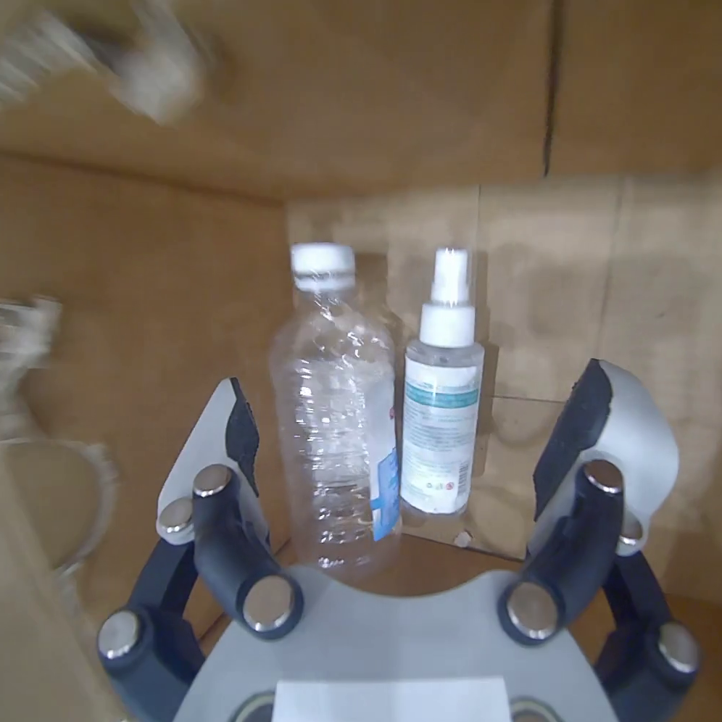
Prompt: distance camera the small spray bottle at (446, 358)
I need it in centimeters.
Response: 16cm

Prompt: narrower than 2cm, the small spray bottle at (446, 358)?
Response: nope

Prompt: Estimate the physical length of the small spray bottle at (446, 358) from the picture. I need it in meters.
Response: 0.13m

